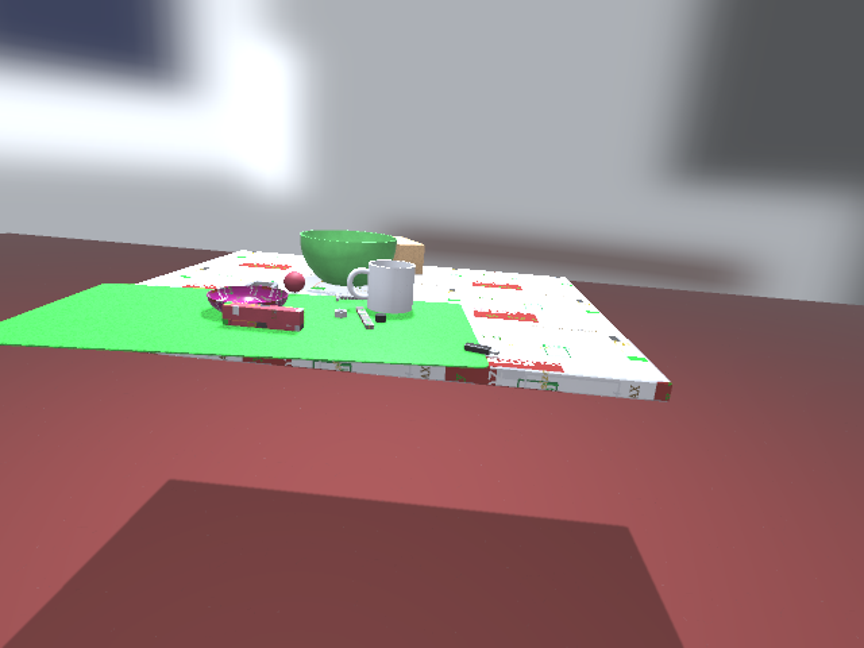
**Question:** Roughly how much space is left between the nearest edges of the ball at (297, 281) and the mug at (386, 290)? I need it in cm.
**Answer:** 12 cm

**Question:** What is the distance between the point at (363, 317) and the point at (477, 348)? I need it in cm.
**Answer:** 21 cm

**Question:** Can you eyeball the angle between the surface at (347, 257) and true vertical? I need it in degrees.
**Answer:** 11 deg

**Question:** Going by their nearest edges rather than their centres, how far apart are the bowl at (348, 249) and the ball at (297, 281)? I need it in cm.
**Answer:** 6 cm

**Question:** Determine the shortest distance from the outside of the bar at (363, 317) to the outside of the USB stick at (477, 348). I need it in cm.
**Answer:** 15 cm

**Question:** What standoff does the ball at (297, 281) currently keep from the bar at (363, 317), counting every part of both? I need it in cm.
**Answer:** 14 cm

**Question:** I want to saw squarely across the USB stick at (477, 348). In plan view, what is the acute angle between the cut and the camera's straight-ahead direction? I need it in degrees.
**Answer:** 22 deg

